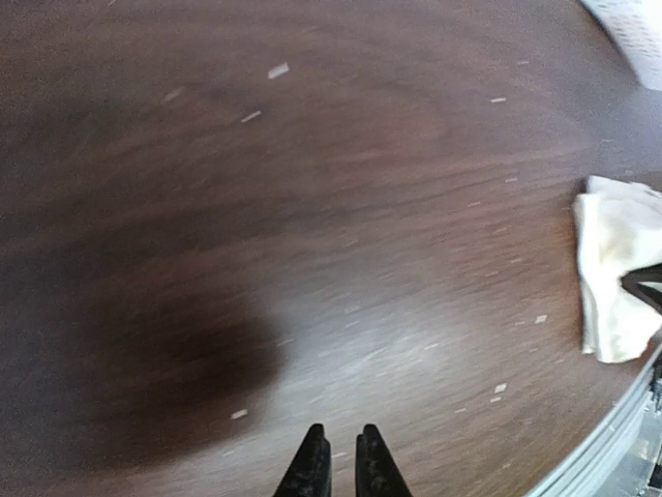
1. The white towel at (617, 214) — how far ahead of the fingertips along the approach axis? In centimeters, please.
12.2 cm
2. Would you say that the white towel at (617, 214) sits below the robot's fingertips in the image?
No
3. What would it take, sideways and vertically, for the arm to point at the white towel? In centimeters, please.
Right: 19.0 cm, up: 3.7 cm
